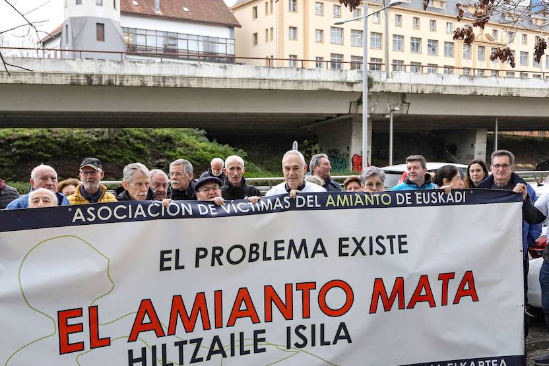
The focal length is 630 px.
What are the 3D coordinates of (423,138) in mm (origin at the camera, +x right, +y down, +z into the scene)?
(11740, -3541, 50118)

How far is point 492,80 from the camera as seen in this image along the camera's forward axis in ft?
116

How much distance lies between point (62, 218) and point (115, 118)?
2900 centimetres

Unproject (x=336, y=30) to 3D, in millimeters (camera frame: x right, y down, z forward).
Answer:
(6662, -16540, 68671)

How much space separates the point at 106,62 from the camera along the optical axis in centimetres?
2635

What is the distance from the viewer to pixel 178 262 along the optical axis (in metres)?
4.00

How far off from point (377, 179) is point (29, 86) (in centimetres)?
2214

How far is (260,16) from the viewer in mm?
69171

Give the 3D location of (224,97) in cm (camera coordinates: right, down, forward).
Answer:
(-238, -399, 2941)

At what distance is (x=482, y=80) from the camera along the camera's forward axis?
34.9 metres

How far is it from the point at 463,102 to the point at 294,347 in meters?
33.3

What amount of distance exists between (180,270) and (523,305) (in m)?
2.82

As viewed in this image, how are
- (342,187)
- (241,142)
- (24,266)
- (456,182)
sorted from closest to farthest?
(24,266), (456,182), (342,187), (241,142)

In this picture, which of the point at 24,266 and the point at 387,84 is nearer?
the point at 24,266

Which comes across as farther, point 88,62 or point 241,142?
point 241,142

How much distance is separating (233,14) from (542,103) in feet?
146

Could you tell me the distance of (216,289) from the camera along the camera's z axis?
410 centimetres

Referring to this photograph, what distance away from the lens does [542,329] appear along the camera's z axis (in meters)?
6.65

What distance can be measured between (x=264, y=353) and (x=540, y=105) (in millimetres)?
37267

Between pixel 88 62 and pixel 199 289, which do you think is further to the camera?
pixel 88 62

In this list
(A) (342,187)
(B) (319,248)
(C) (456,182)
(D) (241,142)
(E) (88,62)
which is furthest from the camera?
(D) (241,142)

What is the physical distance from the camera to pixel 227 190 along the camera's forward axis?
6.58m

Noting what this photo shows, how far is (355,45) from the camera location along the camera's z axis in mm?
71364
